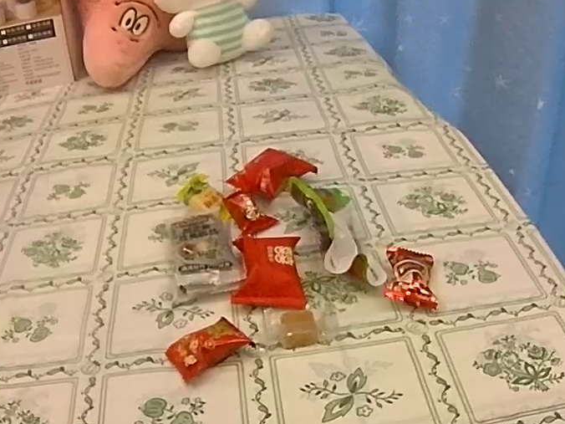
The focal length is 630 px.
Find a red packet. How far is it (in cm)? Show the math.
Location: (268, 258)
Edges: (268, 238), (268, 305)
Size in the image = 305 - 238 = 67 px
Real size ≈ 4.6 cm
Distance = focal length × real size / size in the image = 630 × 4.6 / 67 = 43.3 cm
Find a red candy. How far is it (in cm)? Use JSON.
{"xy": [264, 175], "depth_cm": 48.5}
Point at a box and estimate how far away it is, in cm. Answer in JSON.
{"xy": [22, 24], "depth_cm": 67.6}
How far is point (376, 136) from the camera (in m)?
0.573
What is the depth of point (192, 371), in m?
0.356
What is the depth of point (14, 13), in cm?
66.5
